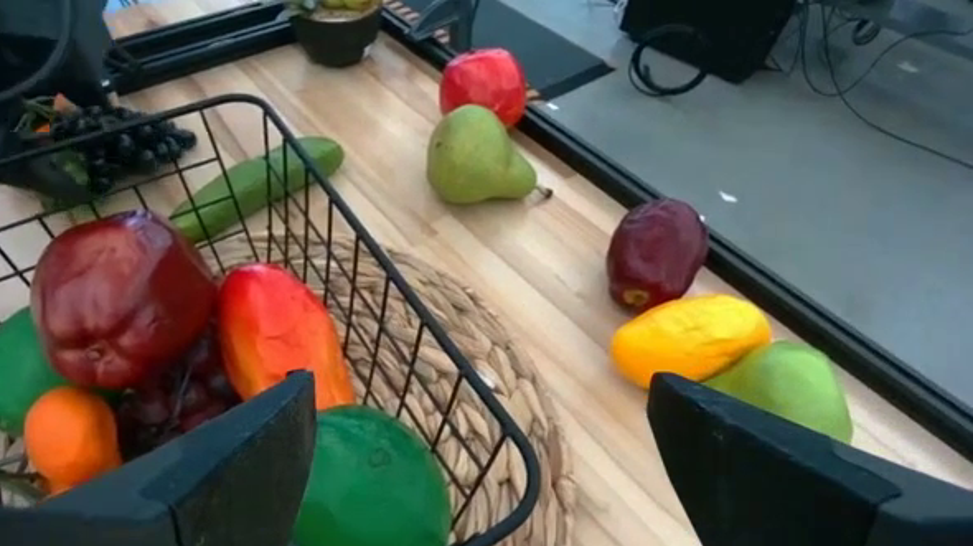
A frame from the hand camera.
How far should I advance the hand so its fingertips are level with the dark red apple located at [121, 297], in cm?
12.4 cm
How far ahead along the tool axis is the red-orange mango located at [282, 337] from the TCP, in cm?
14.8 cm
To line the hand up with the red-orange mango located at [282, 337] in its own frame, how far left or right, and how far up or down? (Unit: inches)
3.6 in to the left, then 2.2 in down
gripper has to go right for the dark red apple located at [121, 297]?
no
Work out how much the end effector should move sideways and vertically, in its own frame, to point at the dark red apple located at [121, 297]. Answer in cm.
15.2 cm to the left, then 2.6 cm down
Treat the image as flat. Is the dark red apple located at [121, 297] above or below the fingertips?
above
